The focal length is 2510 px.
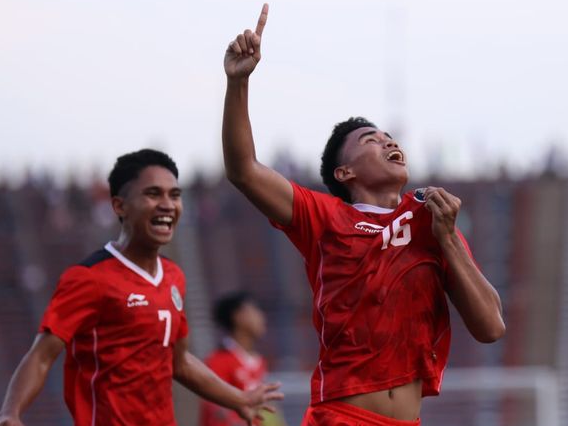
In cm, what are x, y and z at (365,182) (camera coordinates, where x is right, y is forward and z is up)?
(28, 857, 10)

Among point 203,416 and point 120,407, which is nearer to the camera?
point 120,407

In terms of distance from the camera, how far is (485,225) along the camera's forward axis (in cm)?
5191

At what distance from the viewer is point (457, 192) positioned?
53546mm

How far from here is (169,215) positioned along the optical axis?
10.4 m

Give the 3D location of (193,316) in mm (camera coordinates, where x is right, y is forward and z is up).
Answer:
(-1726, 47907, -1975)

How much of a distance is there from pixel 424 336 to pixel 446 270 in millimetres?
249

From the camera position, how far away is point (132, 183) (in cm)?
1044

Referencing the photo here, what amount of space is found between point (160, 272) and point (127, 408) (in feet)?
2.77

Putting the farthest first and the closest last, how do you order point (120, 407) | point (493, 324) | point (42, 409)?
point (42, 409) → point (120, 407) → point (493, 324)

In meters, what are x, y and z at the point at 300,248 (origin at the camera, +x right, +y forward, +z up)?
(0.06, 8.57, -0.12)

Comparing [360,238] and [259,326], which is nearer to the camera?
[360,238]

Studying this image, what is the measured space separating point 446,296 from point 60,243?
42034 mm

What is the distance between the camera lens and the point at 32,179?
54.3 meters

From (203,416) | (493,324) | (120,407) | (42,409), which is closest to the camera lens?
(493,324)

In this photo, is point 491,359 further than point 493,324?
Yes

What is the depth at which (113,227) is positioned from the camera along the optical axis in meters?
51.3

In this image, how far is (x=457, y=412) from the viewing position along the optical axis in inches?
1576

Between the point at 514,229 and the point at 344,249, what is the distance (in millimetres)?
43549

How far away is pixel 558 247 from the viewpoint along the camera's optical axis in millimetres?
50591

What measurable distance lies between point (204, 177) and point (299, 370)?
8903mm

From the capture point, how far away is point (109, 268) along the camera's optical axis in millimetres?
10233

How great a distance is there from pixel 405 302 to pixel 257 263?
42.4 meters
